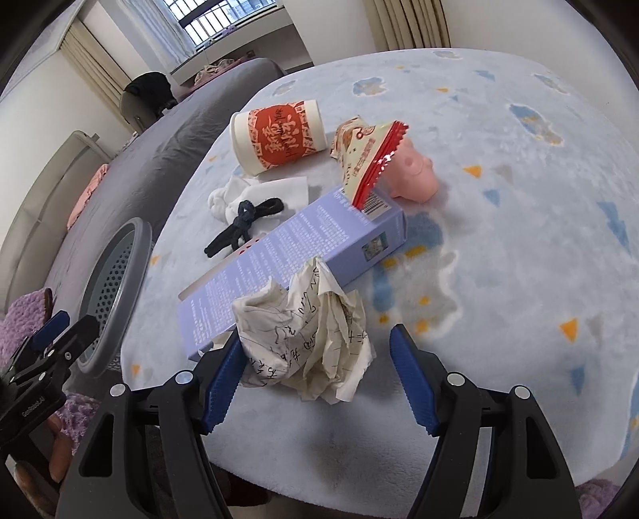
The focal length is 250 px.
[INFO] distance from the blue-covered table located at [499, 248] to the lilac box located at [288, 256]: 129 mm
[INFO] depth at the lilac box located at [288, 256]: 133 mm
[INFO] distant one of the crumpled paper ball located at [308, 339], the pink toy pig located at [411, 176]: the pink toy pig
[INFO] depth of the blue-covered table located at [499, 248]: 122 mm
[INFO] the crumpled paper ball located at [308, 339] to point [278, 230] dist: 70 mm
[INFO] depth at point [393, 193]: 160 mm
